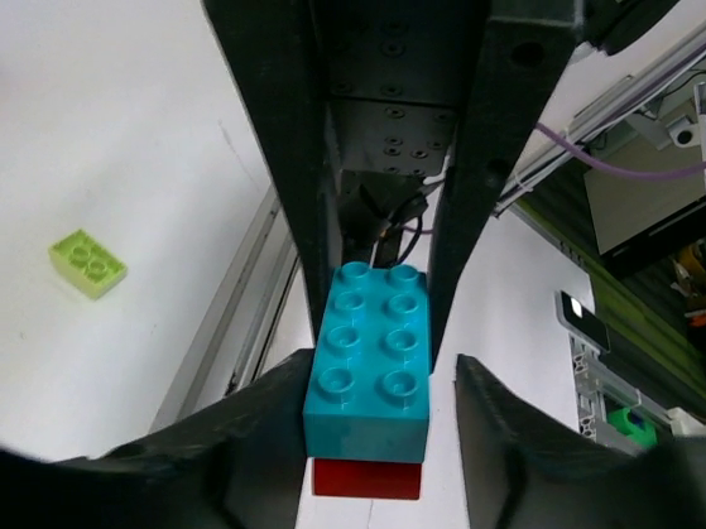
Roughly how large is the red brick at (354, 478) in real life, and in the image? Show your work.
Actual size ≈ 3.1 cm
Opposite edges: (313, 477), (421, 482)
Size in the image = sqrt((421 - 313)^2 + (482 - 477)^2) = 108 px
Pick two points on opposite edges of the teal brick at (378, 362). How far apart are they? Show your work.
Actual size ≈ 3.2 cm
Opposite edges: (314, 359), (430, 365)
Size in the image = sqrt((430 - 314)^2 + (365 - 359)^2) = 116 px
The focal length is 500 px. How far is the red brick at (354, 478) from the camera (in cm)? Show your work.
Depth = focal length * actual size / size in the image = 500 * 3.1 / 108 = 14.4 cm
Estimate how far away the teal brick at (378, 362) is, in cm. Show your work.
Depth = focal length * actual size / size in the image = 500 * 3.2 / 116 = 13.8 cm
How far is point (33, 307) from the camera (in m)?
0.37
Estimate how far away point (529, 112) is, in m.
0.12
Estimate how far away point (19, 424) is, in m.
0.33
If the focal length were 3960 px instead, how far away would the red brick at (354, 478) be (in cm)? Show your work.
Depth = focal length * actual size / size in the image = 3960 * 3.1 / 108 = 113.7 cm
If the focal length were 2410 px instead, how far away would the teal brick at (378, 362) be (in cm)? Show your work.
Depth = focal length * actual size / size in the image = 2410 * 3.2 / 116 = 66.5 cm
